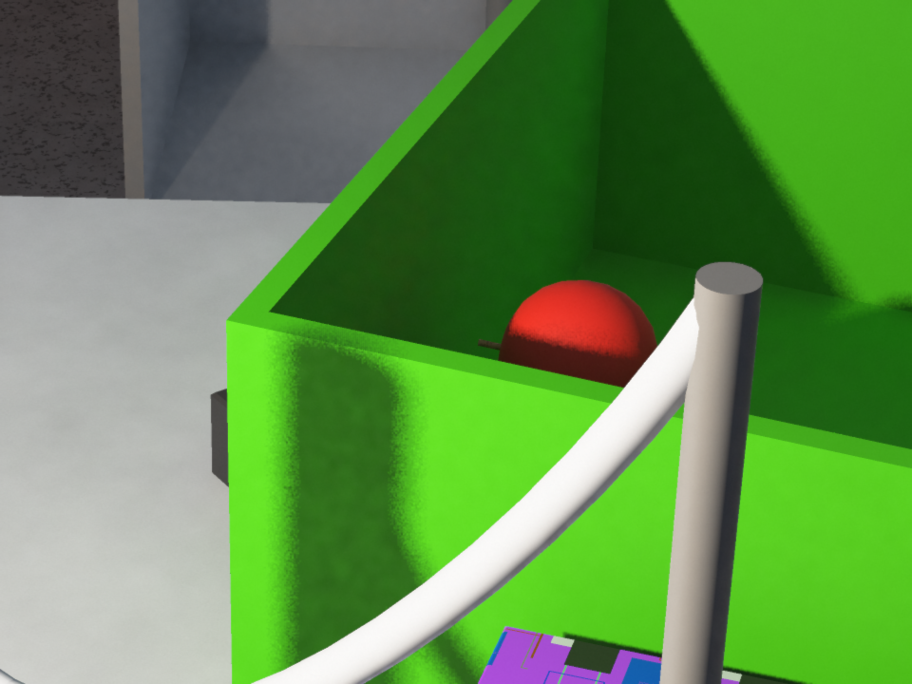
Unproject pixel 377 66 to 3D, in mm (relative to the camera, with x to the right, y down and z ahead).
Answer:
(-62, -219, 2091)

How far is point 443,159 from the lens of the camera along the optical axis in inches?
39.13

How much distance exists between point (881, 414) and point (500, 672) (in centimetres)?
36.0

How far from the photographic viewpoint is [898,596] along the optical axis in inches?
31.69

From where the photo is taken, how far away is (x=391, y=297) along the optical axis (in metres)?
0.969

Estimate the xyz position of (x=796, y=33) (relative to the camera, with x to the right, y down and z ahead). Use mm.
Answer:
(149, -135, 1155)

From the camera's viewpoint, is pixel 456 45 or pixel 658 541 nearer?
pixel 658 541

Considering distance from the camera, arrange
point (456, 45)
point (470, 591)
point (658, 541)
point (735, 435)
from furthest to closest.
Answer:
point (456, 45), point (658, 541), point (470, 591), point (735, 435)

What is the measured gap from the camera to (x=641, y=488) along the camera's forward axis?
32.25 inches

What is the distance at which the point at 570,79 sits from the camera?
1.144m

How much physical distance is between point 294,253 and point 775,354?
1.126 feet

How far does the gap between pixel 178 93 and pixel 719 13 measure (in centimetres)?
93.4

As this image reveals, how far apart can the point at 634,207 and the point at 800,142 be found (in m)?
0.089

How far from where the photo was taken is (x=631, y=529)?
2.717 ft

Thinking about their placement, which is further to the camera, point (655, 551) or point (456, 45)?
point (456, 45)

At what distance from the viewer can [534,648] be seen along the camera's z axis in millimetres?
824

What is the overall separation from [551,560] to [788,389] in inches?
12.58

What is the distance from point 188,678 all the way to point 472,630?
138 mm

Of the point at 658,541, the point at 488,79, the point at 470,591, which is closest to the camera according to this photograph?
the point at 470,591

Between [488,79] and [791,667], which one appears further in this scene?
[488,79]

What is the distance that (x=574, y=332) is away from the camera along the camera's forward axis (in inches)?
37.26

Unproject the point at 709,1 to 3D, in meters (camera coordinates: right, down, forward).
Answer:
(0.112, -0.150, 1.162)

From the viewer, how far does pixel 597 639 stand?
0.854 m
